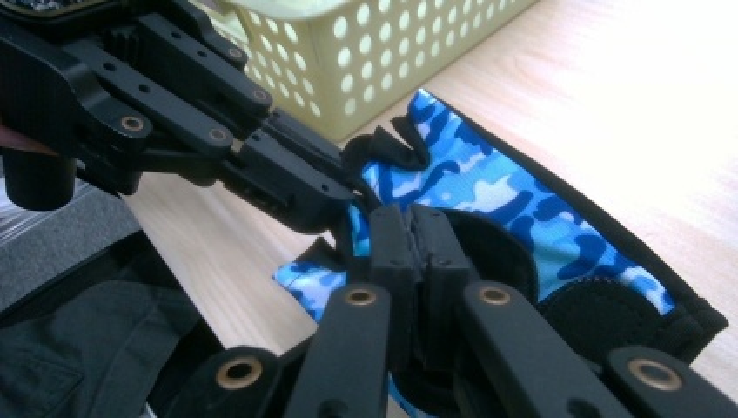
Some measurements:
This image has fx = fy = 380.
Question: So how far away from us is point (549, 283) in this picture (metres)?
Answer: ~0.089 m

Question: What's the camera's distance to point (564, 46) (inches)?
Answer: ~10.6 in

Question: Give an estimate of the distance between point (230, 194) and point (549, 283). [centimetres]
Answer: ~17.7 cm

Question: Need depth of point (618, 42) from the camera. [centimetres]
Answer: ~26.5 cm

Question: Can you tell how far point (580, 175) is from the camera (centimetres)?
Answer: ~20.0 cm

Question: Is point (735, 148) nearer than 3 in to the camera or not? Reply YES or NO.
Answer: NO

